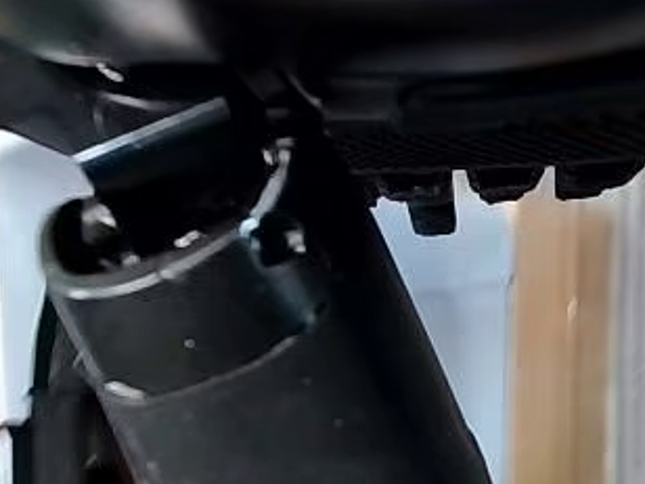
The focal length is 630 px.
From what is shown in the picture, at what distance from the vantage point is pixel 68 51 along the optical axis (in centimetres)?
6.9

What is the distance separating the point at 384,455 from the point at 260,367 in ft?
0.068

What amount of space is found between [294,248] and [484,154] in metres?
0.026

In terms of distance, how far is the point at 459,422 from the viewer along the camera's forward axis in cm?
9.0

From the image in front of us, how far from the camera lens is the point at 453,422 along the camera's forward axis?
0.289 feet

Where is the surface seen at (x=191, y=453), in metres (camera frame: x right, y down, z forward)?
(-0.016, 0.026, 0.078)

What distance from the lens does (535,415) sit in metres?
0.584

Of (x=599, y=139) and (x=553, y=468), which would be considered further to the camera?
(x=553, y=468)

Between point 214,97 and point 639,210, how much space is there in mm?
690

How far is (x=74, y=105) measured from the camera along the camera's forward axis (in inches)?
2.94

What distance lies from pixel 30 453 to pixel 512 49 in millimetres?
573

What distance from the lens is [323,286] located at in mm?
76

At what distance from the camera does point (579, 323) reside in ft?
2.078

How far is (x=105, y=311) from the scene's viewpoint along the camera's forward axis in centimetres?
7.4

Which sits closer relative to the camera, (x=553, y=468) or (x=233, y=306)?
(x=233, y=306)

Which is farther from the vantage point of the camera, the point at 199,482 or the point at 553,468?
the point at 553,468

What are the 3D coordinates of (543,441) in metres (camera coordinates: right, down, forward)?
(0.218, 0.198, 0.591)

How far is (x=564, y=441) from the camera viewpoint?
61.0 centimetres

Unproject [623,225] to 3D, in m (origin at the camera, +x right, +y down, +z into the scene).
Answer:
(0.335, -0.021, 0.676)

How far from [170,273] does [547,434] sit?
604mm

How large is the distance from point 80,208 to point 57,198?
1.724 feet
